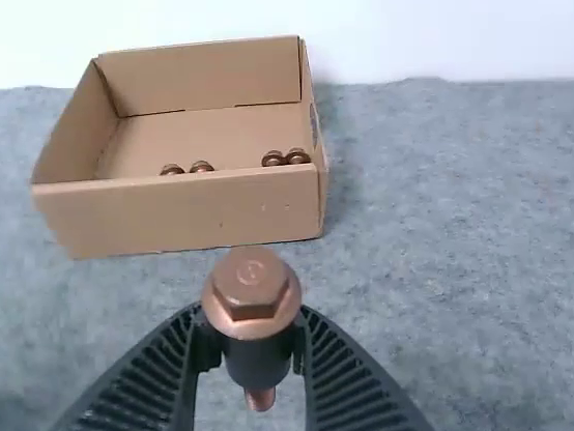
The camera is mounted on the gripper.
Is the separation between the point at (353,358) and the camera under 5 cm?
No
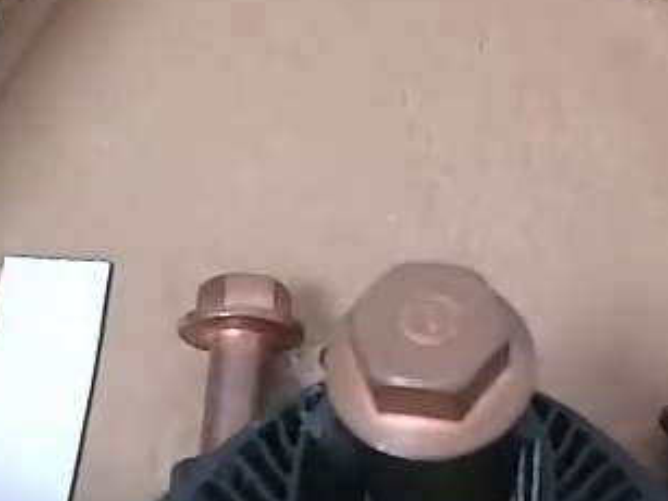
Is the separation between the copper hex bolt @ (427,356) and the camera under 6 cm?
No
